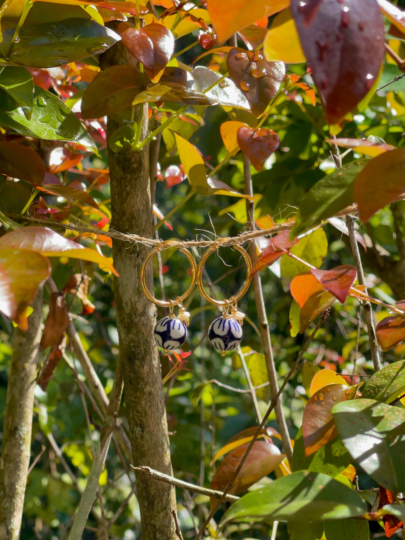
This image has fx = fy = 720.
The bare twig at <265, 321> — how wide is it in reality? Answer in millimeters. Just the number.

4

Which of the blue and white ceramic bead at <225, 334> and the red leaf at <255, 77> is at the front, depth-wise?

red leaf

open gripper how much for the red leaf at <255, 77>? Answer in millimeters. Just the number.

23

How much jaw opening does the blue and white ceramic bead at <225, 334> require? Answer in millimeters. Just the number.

15

